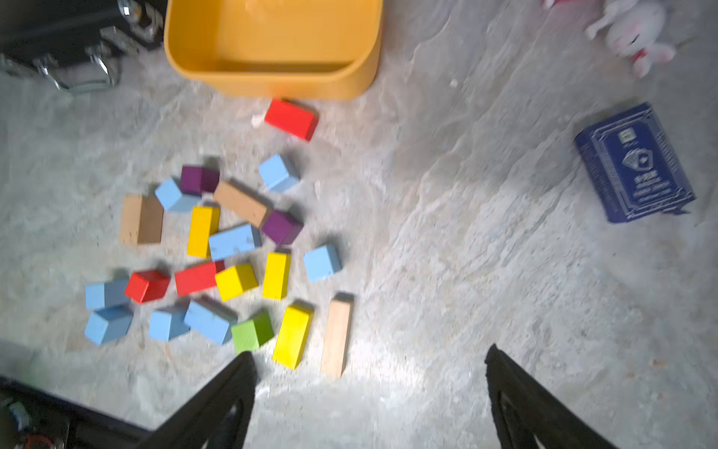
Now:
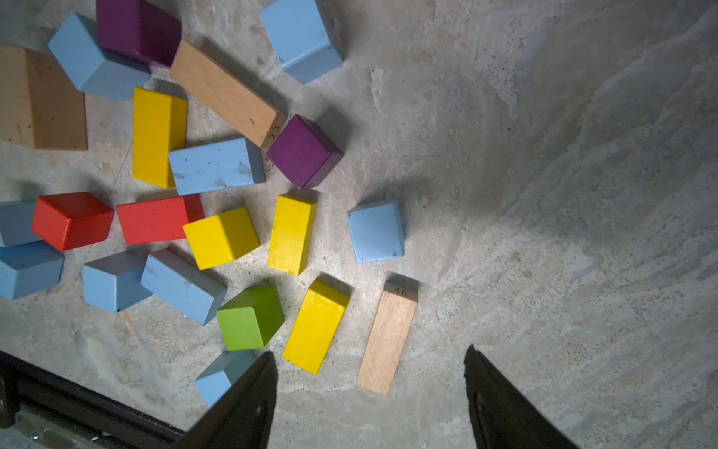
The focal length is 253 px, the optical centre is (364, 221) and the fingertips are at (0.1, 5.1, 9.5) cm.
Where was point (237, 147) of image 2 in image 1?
[246, 229]
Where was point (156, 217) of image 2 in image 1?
[197, 276]
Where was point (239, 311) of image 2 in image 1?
[245, 326]
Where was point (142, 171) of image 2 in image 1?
[192, 250]
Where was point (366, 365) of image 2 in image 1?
[325, 355]
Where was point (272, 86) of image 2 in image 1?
[265, 196]
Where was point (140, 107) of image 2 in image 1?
[195, 216]
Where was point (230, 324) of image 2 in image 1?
[239, 337]
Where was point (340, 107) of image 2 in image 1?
[300, 201]
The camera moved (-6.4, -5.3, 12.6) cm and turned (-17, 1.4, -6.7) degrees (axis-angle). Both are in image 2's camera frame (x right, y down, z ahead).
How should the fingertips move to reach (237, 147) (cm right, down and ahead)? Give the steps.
In image 1: (246, 229)
Lens distortion: small, but non-square pixels can throw off triangulation
Estimated depth ≈ 16.7 cm
Right of the camera ≈ -8.4 cm
Down from the camera ≈ -4.6 cm
Offset = (right, down, depth) − fingertips = (-8.4, -4.6, 16.7) − (0.1, 5.1, 9.5) = (-8.5, -9.7, 7.2) cm
Between the fingers? no
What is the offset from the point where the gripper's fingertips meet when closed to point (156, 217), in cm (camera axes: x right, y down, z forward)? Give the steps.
In image 1: (197, 276)
Lens distortion: small, but non-square pixels can throw off triangulation
Estimated depth ≈ 18.7 cm
Right of the camera = (x − centre x) × depth / focal length = (156 − 364) × 18.7 / 253 = -15.4 cm
Down from the camera = (y − centre y) × depth / focal length = (217 − 221) × 18.7 / 253 = -0.3 cm
Offset = (right, down, depth) − fingertips = (-15.4, -0.3, 18.7) − (0.1, 5.1, 9.5) = (-15.5, -5.4, 9.2) cm
Between the fingers? no
